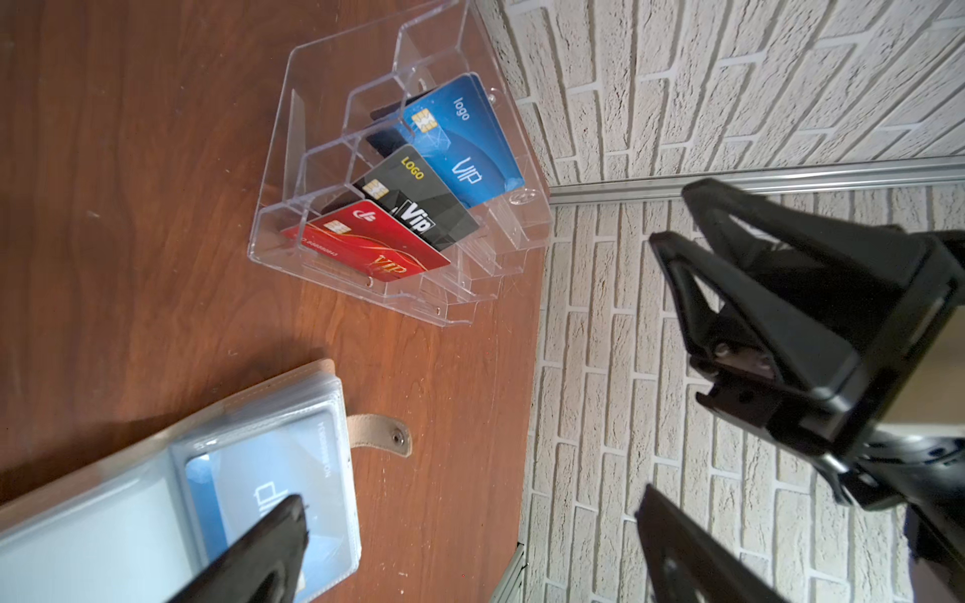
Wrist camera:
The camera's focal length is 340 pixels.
**Which half of the picture (left or right) would you mask so that the part of the beige card holder @ (292, 380) stays visible?
[A] left
[B] right**
B

**Is the beige card holder @ (292, 380) most distant from the left or right edge of the photo?
[A] left
[B] right**
B

